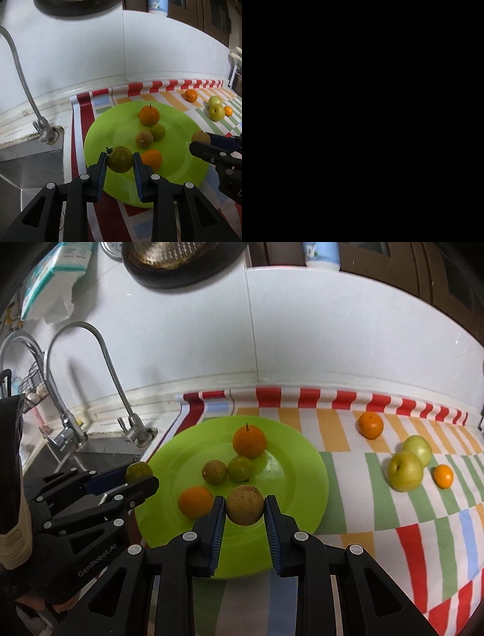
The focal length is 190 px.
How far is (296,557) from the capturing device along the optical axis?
65 millimetres

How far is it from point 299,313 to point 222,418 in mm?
209

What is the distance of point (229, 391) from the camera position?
1.014 feet

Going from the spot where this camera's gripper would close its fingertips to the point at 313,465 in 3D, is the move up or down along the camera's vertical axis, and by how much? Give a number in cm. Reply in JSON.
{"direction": "up", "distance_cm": 2.0}

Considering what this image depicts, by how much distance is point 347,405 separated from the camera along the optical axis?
293mm

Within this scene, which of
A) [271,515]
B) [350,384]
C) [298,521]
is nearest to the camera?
[271,515]

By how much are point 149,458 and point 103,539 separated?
0.213 meters

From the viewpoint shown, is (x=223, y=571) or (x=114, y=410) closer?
(x=223, y=571)

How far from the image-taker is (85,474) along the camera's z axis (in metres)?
0.122

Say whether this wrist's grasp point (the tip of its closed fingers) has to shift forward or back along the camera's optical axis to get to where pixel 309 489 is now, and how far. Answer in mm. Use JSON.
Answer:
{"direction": "forward", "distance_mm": 49}

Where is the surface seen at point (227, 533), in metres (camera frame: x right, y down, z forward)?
(-0.016, 0.079, 0.165)

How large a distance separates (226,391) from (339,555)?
296 mm

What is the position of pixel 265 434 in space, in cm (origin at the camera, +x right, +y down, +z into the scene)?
(2.8, -2.1, 25.0)

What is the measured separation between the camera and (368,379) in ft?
0.883

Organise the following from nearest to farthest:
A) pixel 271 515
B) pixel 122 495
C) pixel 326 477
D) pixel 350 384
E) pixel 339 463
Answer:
pixel 271 515
pixel 122 495
pixel 326 477
pixel 339 463
pixel 350 384

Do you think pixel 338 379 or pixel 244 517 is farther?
pixel 338 379

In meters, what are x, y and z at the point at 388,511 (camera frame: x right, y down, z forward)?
(0.161, 0.068, 0.154)

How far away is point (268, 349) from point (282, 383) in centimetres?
6.5

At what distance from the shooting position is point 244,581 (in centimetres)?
13.3

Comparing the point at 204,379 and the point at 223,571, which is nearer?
the point at 223,571

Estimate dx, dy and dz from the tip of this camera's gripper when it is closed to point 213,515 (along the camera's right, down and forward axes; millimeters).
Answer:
(-17, -3, -38)

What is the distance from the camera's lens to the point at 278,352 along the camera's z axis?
275 mm

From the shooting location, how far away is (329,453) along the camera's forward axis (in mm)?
230

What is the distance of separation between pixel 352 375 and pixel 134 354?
42.5 centimetres

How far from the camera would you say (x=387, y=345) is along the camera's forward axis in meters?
0.214

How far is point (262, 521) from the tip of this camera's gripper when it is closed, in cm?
5.5

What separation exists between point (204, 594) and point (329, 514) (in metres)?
0.142
